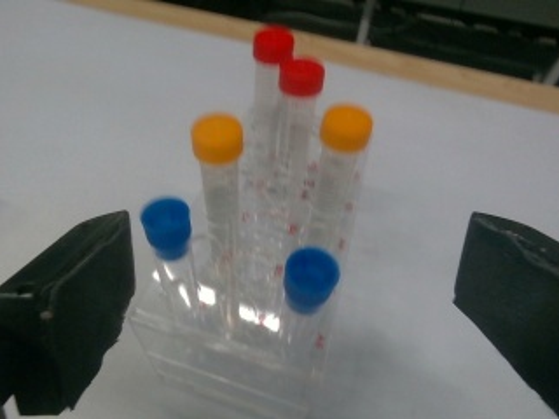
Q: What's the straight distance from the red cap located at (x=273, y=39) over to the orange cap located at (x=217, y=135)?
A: 73 mm
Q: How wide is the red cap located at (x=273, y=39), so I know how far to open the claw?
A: 19 mm
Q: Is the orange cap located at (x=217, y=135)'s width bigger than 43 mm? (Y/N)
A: N
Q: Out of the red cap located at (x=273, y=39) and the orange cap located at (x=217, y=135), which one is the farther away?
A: the red cap
